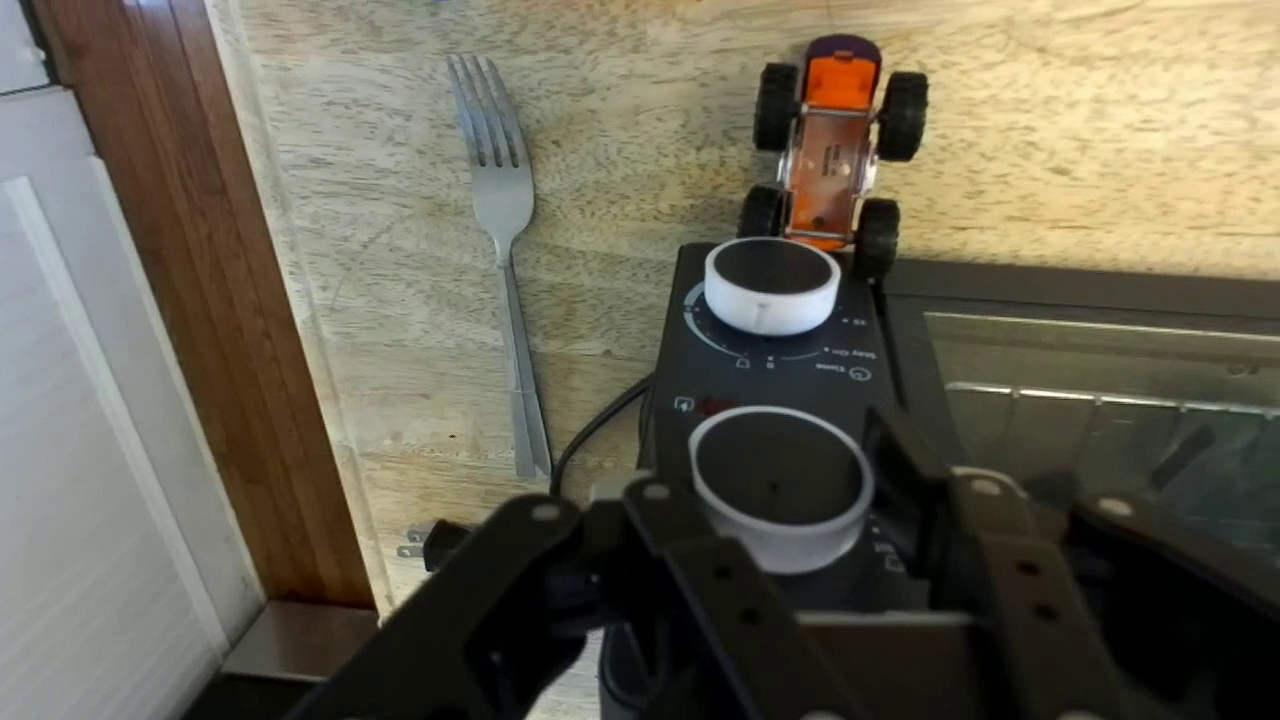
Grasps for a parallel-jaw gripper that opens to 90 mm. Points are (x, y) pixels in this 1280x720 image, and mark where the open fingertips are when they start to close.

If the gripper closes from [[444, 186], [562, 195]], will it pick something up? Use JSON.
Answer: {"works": false, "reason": "slips"}

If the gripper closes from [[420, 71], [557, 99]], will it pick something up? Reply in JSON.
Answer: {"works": true}

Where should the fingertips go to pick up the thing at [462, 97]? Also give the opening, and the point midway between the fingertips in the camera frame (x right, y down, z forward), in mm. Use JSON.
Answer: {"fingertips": [[428, 99], [553, 101]], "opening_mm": 50, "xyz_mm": [-60, -102, 283]}

